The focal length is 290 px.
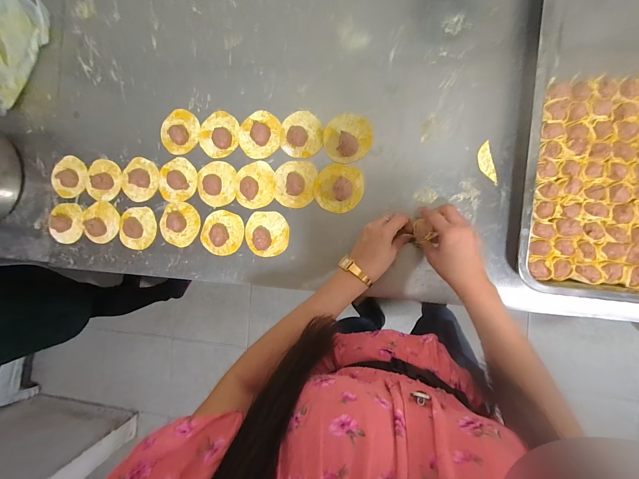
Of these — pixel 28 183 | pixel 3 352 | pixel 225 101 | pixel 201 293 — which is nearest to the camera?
pixel 225 101

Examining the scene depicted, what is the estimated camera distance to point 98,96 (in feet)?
1.862

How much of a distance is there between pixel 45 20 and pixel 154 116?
0.971 ft

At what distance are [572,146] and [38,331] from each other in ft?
4.779

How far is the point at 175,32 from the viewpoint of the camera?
1.792 feet

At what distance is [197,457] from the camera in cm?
20.3

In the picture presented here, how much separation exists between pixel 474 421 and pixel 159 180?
597mm

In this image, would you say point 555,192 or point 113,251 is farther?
point 113,251

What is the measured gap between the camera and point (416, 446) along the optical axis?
19.9 cm

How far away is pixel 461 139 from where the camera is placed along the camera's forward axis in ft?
1.514

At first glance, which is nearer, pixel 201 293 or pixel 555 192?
pixel 555 192

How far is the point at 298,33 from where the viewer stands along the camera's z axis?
50.8 cm

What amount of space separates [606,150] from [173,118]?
69.8 cm

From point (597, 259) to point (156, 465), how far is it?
1.811 ft

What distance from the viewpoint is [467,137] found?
460 millimetres

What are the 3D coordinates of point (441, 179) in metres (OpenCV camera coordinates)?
(0.198, -0.098, 0.468)

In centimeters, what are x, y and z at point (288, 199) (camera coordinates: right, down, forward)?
(-5.5, -7.1, 51.2)

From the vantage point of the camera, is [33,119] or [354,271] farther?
[33,119]

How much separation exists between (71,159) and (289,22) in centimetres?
49.7

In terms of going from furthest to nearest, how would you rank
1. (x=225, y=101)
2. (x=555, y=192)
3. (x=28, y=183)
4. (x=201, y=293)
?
1. (x=201, y=293)
2. (x=28, y=183)
3. (x=225, y=101)
4. (x=555, y=192)

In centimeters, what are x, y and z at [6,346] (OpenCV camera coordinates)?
(-93.7, 32.1, 86.1)

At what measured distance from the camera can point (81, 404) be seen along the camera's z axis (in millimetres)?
1379

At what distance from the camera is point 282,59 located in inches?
20.25
